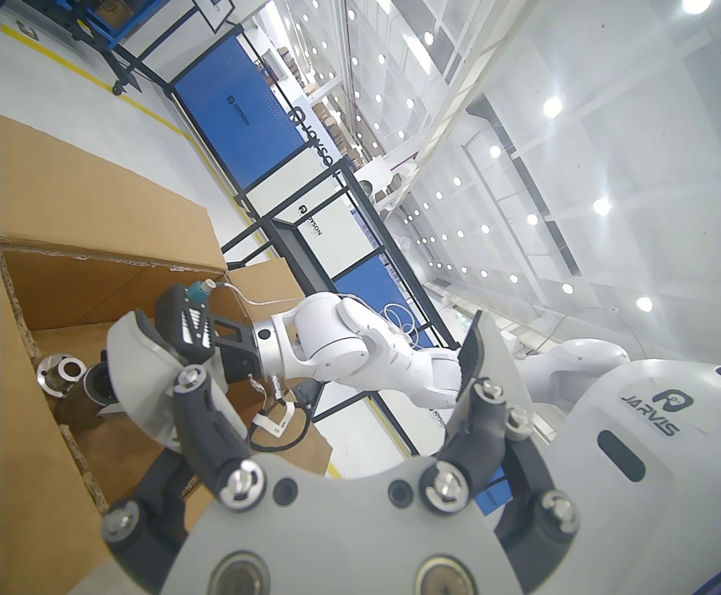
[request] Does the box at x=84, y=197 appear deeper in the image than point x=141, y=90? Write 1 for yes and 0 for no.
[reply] 0
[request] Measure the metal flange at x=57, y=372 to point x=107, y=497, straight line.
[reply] Around 145 mm
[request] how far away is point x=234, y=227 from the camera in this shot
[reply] Around 2570 mm
